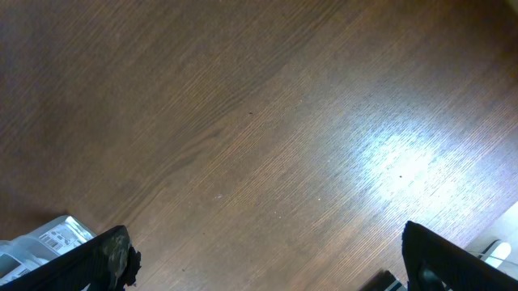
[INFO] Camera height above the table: 0.34m.
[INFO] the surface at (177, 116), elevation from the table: 0.00m.
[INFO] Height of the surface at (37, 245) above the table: 0.07m.
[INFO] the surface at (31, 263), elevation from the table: 0.09m.
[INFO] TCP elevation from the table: 0.25m.
